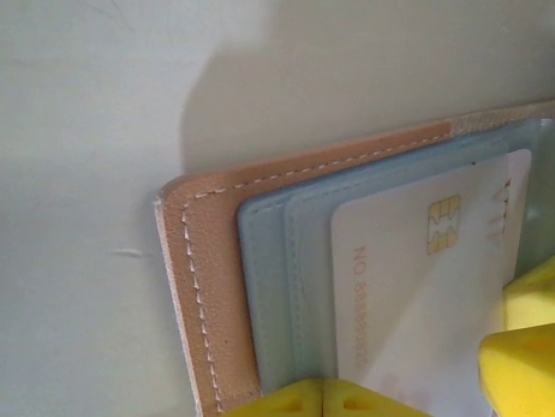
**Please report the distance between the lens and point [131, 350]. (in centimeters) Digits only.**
8.0

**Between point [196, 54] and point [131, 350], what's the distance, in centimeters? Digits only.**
4.9

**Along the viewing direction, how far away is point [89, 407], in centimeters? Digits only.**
8.0

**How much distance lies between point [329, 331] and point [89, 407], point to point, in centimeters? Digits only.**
4.3

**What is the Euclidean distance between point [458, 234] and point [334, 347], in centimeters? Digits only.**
3.6

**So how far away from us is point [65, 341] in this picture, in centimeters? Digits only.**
7.4

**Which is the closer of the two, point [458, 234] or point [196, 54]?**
point [196, 54]

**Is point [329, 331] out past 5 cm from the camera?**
Yes.

